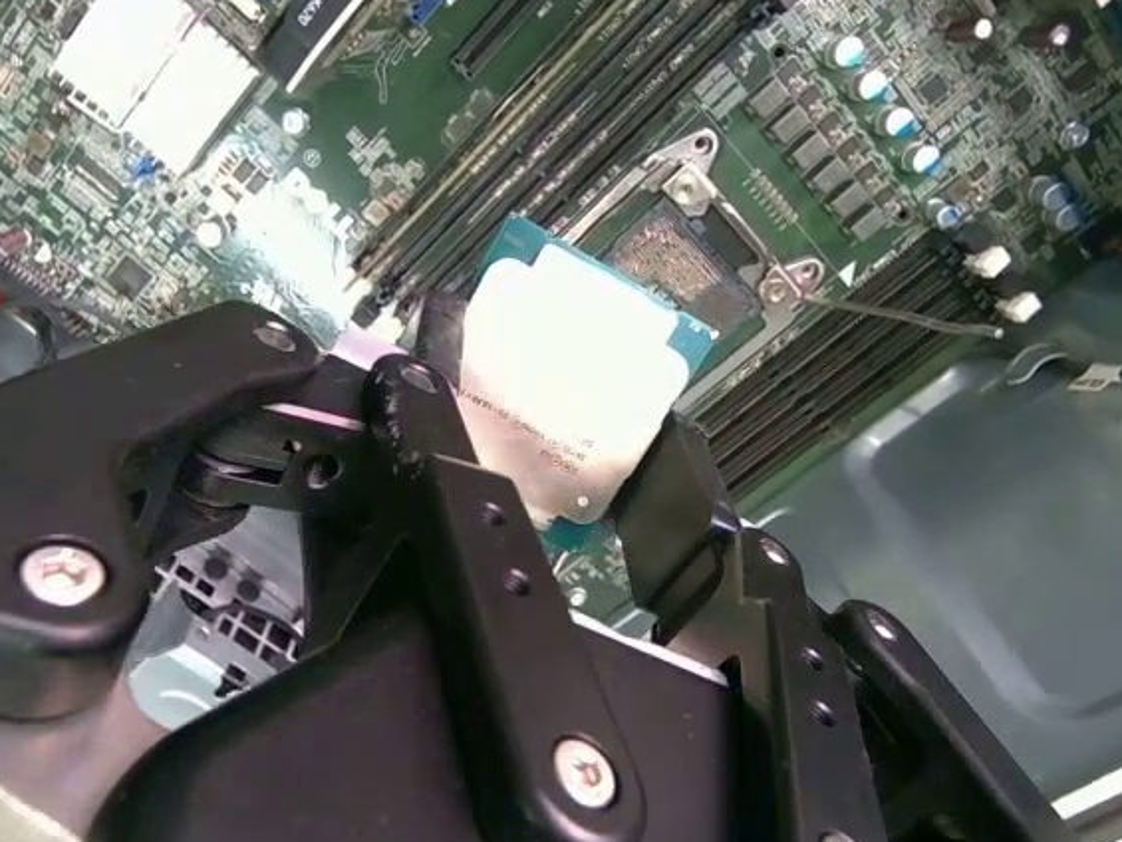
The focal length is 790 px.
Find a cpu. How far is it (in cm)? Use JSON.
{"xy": [574, 390], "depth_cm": 14.3}
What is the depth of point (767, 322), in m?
0.268
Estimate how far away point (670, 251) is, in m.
0.255
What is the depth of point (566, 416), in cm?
14.5
